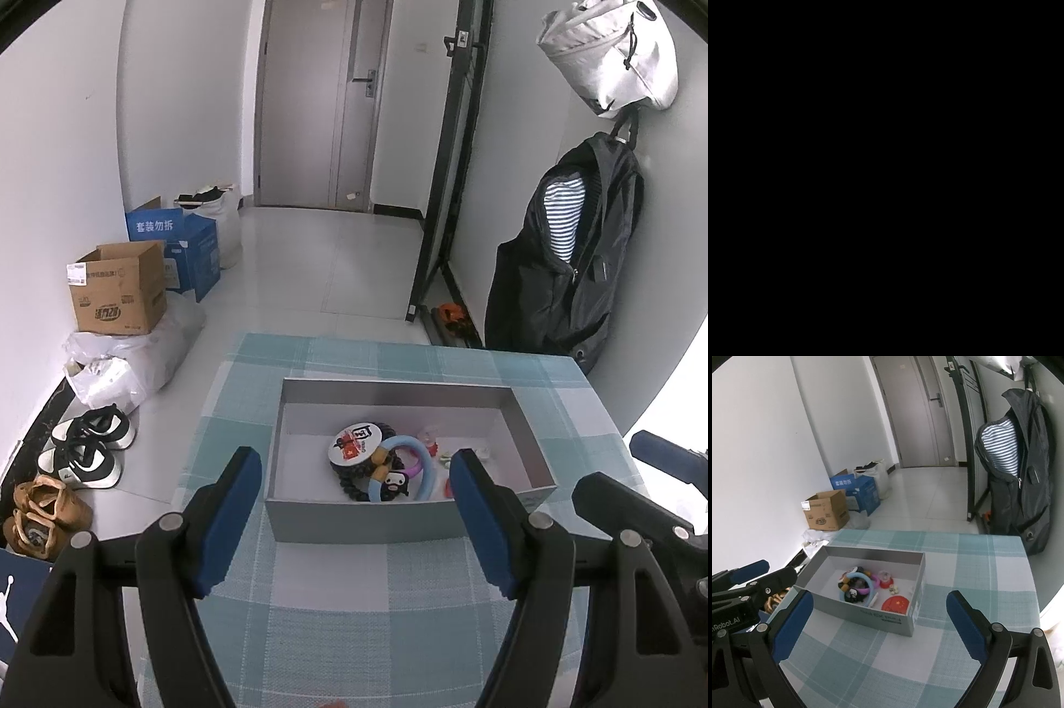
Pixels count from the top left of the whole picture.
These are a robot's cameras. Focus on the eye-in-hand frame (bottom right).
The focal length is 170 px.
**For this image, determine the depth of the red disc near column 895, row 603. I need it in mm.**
Close to 220 mm.

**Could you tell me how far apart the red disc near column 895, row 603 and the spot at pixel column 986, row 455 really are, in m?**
Approximately 0.327 m.

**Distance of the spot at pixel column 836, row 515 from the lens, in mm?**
Roughly 997 mm.

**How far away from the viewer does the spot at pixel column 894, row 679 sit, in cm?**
Its depth is about 13.6 cm.

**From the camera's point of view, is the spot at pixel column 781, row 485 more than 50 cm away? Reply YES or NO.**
YES

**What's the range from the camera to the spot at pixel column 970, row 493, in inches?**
I'd estimate 35.6 in.

